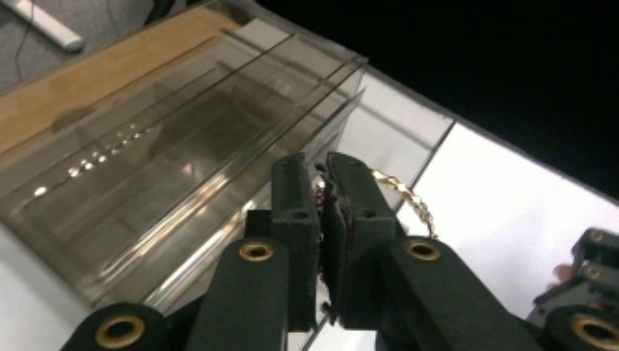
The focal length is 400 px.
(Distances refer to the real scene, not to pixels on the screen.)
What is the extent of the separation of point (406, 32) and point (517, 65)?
0.335 meters

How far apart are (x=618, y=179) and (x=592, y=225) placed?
107.2 centimetres

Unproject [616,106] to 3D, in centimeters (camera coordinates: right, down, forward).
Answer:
(79.5, -17.9, 111.2)

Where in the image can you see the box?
(162, 151)

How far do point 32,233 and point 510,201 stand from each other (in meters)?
0.373

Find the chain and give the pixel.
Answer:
[415,201]

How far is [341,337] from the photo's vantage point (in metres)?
0.266

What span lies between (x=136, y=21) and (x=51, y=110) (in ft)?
5.132

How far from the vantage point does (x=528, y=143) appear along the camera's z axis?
4.288 ft

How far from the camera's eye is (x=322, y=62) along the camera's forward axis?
0.990 feet

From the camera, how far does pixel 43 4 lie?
4.975 ft

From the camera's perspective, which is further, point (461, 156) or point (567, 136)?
point (567, 136)

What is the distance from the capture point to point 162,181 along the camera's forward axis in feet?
0.745

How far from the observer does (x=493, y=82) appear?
4.079ft

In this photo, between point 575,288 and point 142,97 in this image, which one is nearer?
point 575,288

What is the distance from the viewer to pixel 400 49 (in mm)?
1339

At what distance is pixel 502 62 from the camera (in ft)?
3.901

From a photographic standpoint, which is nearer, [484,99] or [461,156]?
[461,156]

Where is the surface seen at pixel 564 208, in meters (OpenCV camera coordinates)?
(0.234, 0.031, 0.390)
